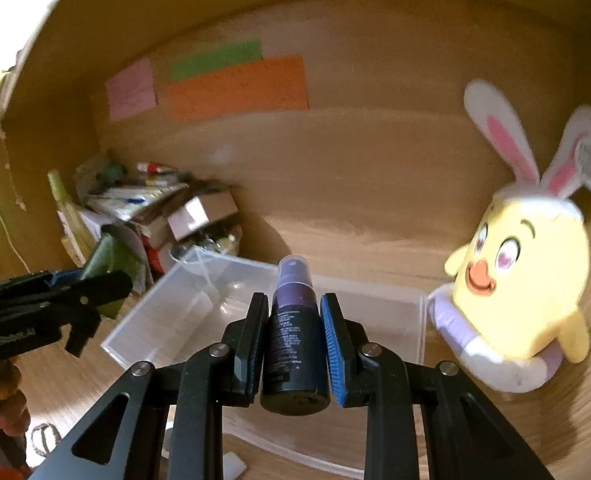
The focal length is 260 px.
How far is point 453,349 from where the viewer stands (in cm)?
16.5

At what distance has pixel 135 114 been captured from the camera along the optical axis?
33.6 cm

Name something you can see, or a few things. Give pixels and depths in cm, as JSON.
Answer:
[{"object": "slim dark spray bottle", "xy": [295, 349], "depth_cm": 8.6}]

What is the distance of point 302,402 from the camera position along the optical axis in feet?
0.250

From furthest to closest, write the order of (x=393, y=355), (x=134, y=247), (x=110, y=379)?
(x=134, y=247) > (x=110, y=379) > (x=393, y=355)

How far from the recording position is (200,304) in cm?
29.8

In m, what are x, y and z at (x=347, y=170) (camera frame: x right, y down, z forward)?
(0.060, -0.080, 0.282)

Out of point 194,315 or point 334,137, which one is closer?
point 334,137

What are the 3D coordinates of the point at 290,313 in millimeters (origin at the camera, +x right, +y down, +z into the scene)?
(-2, 30, 101)

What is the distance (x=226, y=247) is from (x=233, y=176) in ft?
0.324

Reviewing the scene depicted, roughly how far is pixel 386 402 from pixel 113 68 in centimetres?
53.9

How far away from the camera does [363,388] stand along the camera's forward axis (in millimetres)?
64

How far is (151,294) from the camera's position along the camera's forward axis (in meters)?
0.229

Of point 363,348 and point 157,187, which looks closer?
point 363,348

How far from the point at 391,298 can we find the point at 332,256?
0.146m

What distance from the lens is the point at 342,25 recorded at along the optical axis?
0.617 ft

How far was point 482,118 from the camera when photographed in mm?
176

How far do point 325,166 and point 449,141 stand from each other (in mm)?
145
